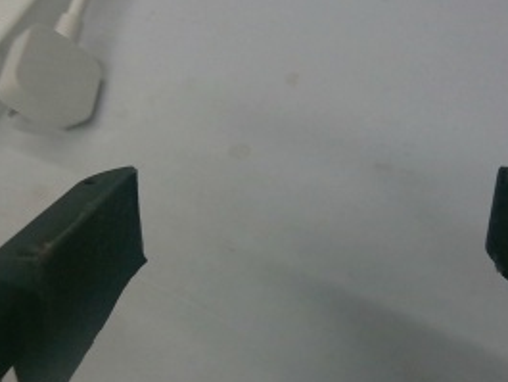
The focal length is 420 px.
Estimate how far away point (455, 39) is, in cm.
18.9
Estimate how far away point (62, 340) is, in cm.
6.8
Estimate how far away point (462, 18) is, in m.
0.194
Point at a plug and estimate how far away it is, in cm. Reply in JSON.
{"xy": [48, 83], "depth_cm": 17.2}
